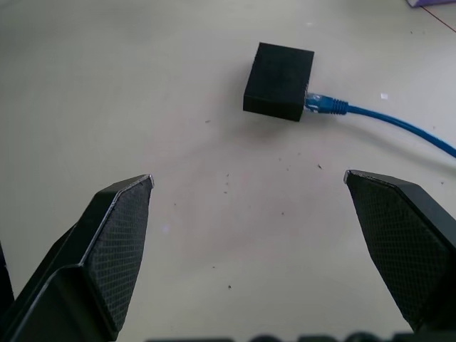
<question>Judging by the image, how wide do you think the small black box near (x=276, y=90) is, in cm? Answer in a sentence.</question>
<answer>The width across the small black box near (x=276, y=90) works out to 4.3 cm.</answer>
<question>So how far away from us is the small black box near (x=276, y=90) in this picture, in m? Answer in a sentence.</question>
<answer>The camera is separated from the small black box near (x=276, y=90) by 0.205 m.</answer>
